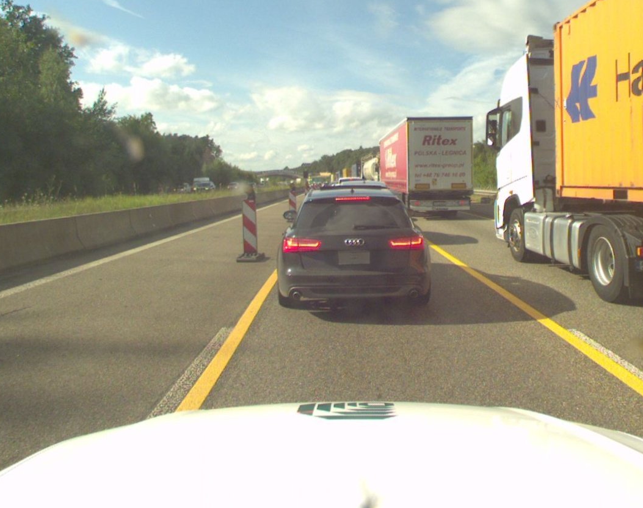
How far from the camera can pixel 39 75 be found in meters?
56.4

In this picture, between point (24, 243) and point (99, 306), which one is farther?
point (24, 243)

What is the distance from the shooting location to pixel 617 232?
6974 mm

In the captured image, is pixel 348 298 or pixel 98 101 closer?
pixel 348 298

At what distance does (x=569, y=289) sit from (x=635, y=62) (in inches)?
125

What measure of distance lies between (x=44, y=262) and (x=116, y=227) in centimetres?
428

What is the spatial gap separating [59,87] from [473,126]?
46.7 metres

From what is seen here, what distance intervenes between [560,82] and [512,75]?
101 inches

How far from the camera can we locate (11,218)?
1209 centimetres

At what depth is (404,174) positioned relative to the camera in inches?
919

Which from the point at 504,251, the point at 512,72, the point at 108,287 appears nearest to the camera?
the point at 108,287

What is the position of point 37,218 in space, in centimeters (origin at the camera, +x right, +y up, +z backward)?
(-605, 81, -1281)

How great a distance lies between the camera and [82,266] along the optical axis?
1130 centimetres

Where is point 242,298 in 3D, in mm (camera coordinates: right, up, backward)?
(-1012, -541, -7820)

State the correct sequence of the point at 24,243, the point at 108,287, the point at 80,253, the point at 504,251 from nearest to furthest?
the point at 108,287 → the point at 24,243 → the point at 504,251 → the point at 80,253

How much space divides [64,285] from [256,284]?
9.58 ft

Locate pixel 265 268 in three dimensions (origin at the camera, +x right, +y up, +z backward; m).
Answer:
(-0.98, -0.21, -10.70)

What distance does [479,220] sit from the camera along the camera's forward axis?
21.6 meters

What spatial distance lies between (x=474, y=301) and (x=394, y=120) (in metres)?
15.8

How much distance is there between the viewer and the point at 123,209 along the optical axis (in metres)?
17.4

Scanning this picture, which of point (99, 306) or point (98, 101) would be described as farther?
point (98, 101)

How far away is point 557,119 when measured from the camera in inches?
340

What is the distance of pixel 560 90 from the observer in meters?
8.42
